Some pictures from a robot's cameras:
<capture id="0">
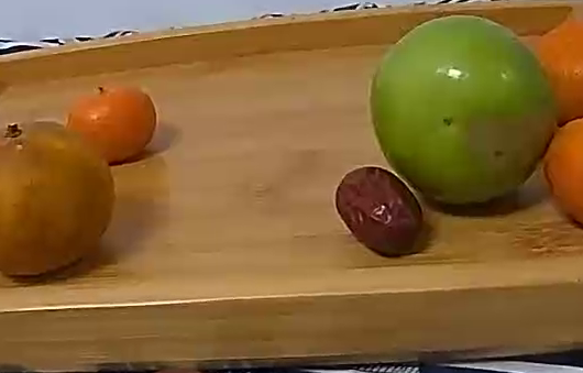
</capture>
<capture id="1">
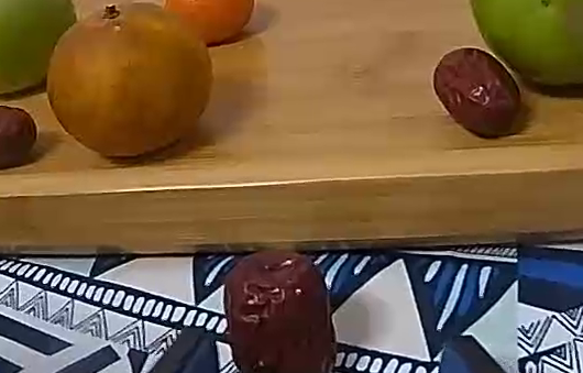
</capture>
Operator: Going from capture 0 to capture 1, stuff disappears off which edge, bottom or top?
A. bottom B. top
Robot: B
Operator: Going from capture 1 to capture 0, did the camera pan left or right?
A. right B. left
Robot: A
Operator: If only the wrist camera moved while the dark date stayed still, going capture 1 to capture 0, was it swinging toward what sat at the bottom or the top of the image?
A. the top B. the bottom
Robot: A
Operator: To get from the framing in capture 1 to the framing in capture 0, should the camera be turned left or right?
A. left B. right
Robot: B
